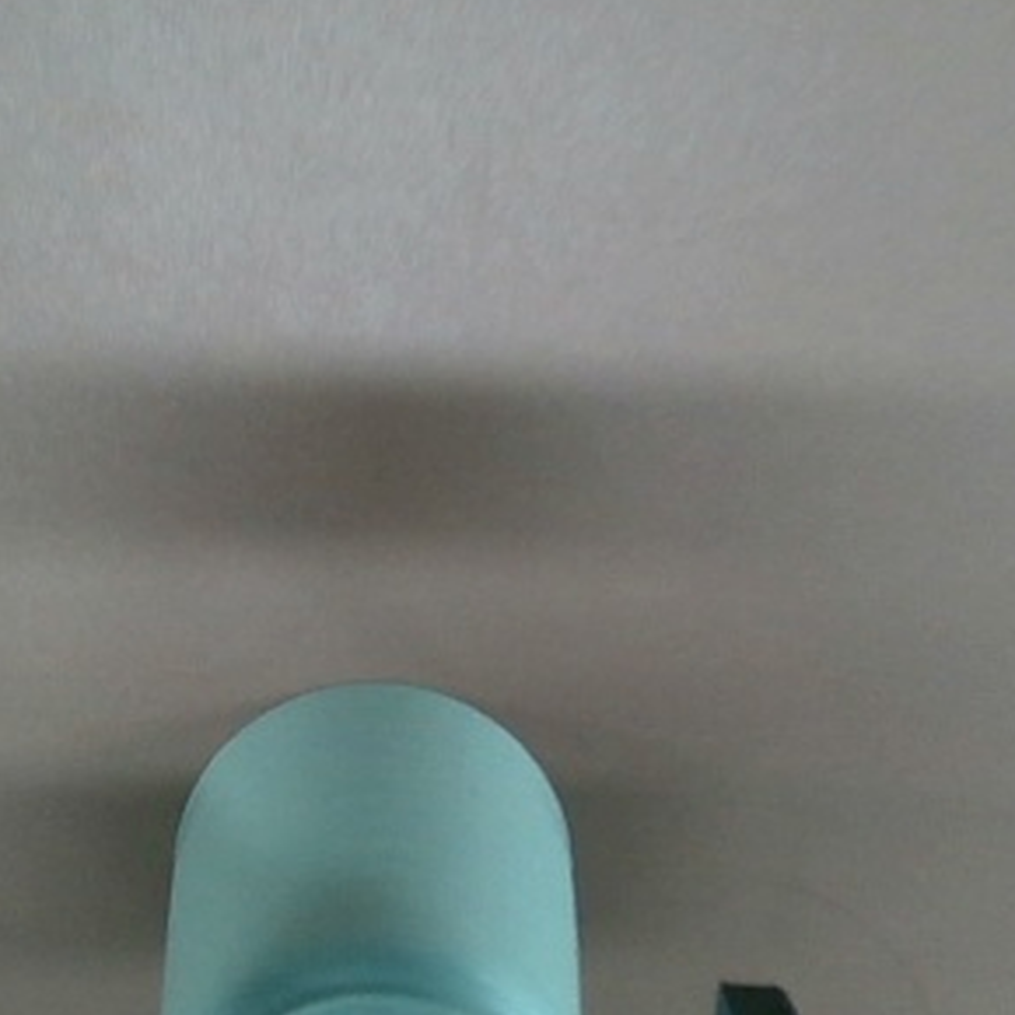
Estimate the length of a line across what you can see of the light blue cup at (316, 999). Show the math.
Physical size: about 5.6 cm
Opposite edges: (166, 999), (575, 999)
Apparent size = 575 - 166 = 409 px
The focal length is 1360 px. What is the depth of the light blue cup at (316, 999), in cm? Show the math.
Depth = focal length * physical size / apparent size = 1360 * 5.6 / 409 = 18.6 cm
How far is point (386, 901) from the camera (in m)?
0.182
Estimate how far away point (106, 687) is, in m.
0.248
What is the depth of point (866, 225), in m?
0.239
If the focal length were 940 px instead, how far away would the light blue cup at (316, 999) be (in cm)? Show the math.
Depth = focal length * physical size / apparent size = 940 * 5.6 / 409 = 12.9 cm
